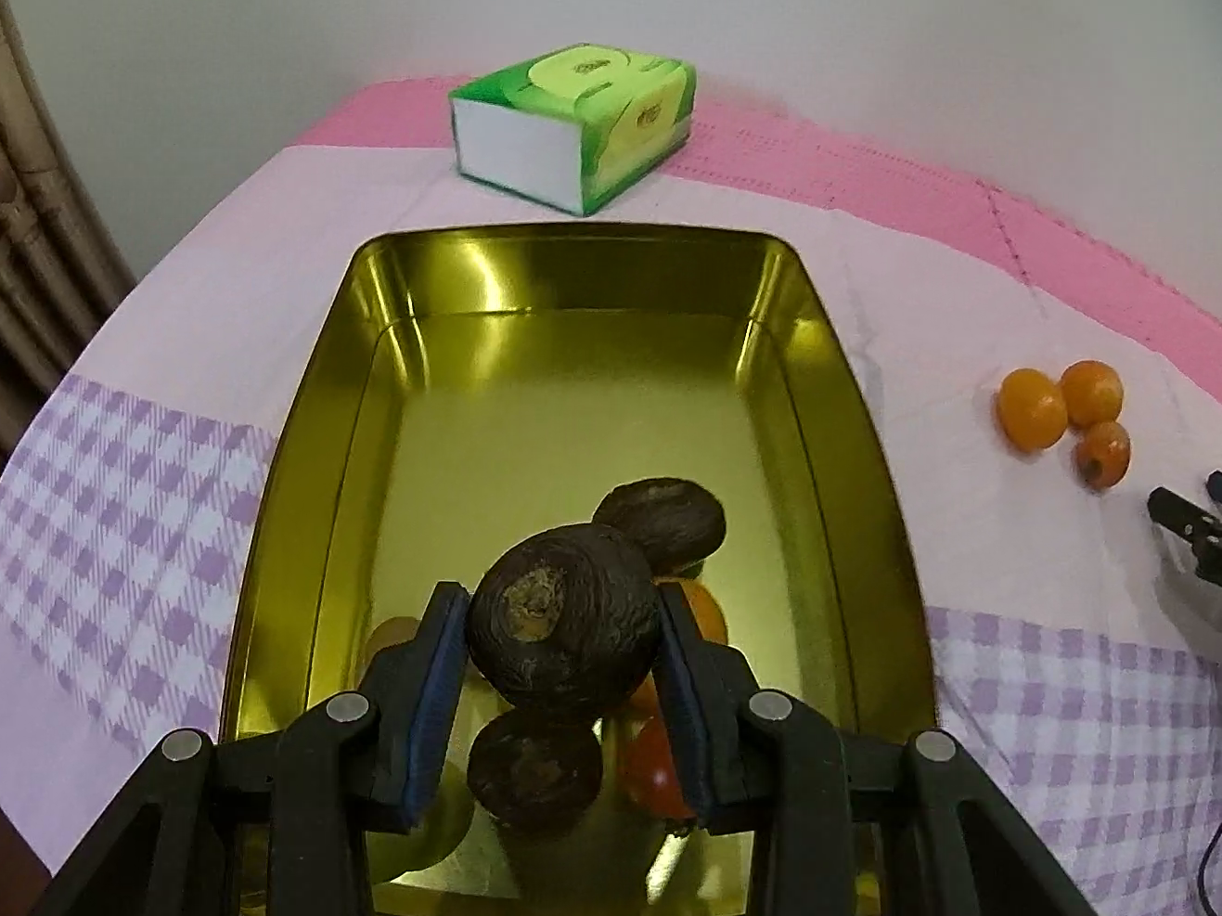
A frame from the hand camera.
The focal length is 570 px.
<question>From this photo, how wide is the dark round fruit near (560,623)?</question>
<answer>I'd put it at 3.8 cm.</answer>
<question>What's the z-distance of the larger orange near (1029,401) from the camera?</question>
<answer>18.9 cm, roughly.</answer>
